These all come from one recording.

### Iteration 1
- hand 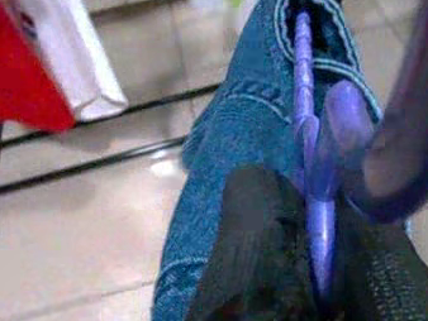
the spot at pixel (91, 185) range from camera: 1051 mm

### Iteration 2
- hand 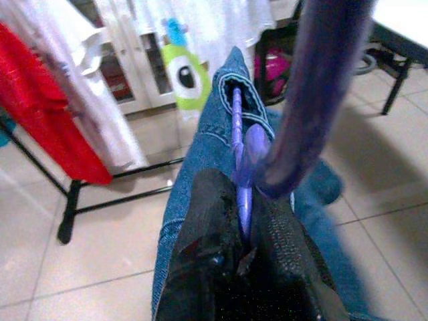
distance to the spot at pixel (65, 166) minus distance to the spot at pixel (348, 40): 783 mm
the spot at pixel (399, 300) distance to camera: 711 mm
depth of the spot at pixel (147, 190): 1029 mm
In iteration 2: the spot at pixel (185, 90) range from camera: 882 mm
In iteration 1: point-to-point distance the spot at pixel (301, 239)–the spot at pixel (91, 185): 1017 mm
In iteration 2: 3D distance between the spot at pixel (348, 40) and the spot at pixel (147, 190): 1032 mm
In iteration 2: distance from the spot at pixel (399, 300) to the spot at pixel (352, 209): 272 mm
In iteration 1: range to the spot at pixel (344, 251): 66 mm
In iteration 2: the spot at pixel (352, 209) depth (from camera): 882 mm
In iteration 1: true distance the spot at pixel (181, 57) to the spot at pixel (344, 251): 1215 mm
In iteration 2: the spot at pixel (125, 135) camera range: 769 mm
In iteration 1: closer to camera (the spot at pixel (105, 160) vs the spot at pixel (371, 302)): the spot at pixel (371, 302)
